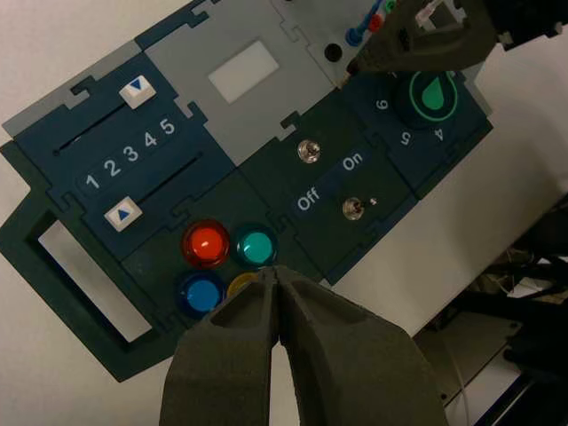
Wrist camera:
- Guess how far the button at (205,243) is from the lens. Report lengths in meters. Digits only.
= 0.245
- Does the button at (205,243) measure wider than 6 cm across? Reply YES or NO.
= NO
